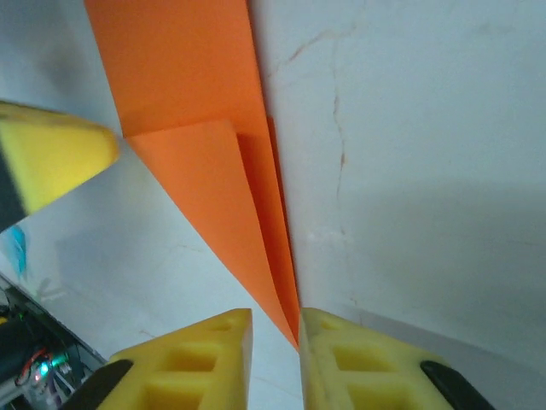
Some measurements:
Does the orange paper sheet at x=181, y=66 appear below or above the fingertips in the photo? above
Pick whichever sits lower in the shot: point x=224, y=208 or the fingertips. the fingertips
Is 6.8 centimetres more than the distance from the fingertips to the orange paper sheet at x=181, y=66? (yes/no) no
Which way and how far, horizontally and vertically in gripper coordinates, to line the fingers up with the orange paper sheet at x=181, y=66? left: 3.7 centimetres, then up: 6.2 centimetres
